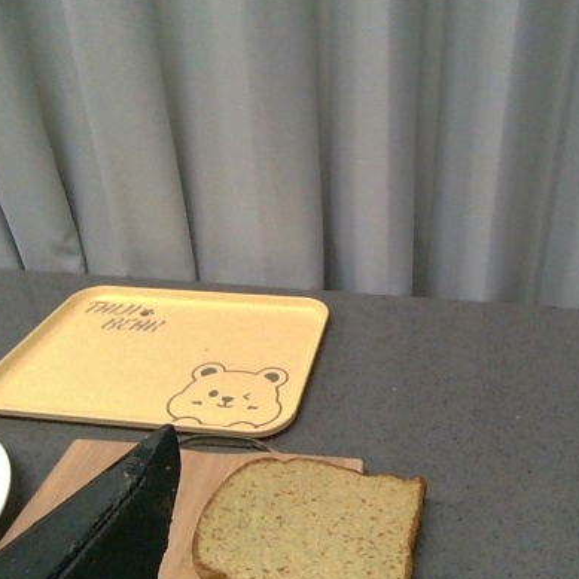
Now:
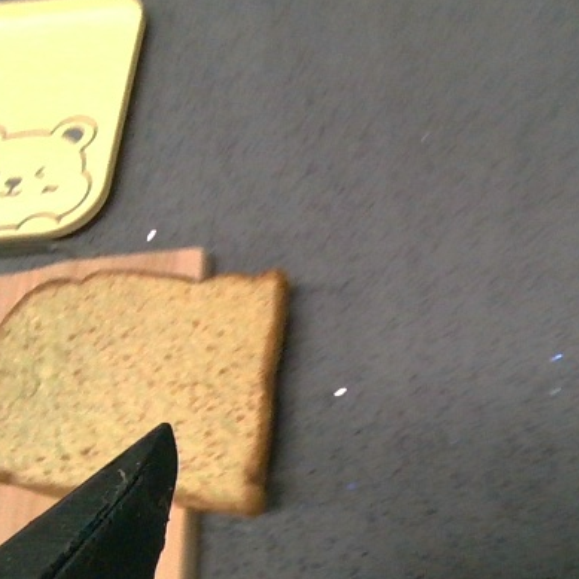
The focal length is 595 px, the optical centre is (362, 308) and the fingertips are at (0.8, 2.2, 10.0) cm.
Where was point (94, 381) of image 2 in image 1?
[290, 525]
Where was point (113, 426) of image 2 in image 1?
[302, 556]
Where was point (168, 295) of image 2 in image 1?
[345, 480]
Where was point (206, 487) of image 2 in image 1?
out of view
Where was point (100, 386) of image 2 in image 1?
[294, 529]
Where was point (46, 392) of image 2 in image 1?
[256, 526]
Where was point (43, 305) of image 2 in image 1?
[258, 472]
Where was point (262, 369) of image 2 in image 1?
[408, 539]
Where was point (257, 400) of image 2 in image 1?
[404, 557]
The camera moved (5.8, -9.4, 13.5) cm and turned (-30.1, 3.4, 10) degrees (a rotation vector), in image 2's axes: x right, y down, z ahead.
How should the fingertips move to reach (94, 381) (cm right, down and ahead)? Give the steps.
In image 1: (290, 525)
Lens distortion: small
With the camera's turn undone = (290, 525) rotated by (30.1, -3.4, -10) degrees = (268, 216)
Disparity in x = 268 - 94 = 174 px
Pixels from centre = 268 - 362 = -94 px
Depth = (focal length × move right - pixels from centre × move ahead) / disparity = (595 × 5.8 - (-94) × 13.5) / 174 = (3451 - (-1269)) / 174 = 4720 / 174 = 27.1 cm
Right of the camera = (x - centre x) × depth / focal length = (94 - 362) × 27.1 / 595 = -12.2 cm
Down from the camera = (y - centre y) × depth / focal length = (381 - 308) × 27.1 / 595 = 3.3 cm
From the fingertips = (right, down, depth) - fingertips = (-12.2, 3.3, 27.1) - (0.8, 2.2, 10.0) = (-13.0, 1.1, 17.1) cm
Between the fingers? no
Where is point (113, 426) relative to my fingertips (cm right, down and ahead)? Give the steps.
In image 1: (302, 556)
Lens distortion: small
With the camera's turn undone = (302, 556) rotated by (30.1, -3.4, -10) degrees = (286, 241)
Disparity in y = 241 - 426 = -185 px
Pixels from centre = 241 - 308 = -67 px
Depth = (focal length × move down - pixels from centre × move ahead) / disparity = (595 × (-9.4) - (-67) × 13.5) / (-185) = (-5593 - (-904.5)) / (-185) = -4688.5 / (-185) = 25.3 cm
Right of the camera = (x - centre x) × depth / focal length = (113 - 362) × 25.3 / 595 = -10.6 cm
Down from the camera = (y - centre y) × depth / focal length = (426 - 308) × 25.3 / 595 = 5.0 cm
From the fingertips = (right, down, depth) - fingertips = (-10.6, 5.0, 25.3) - (0.8, 2.2, 10.0) = (-11.4, 2.8, 15.3) cm
Between the fingers? no
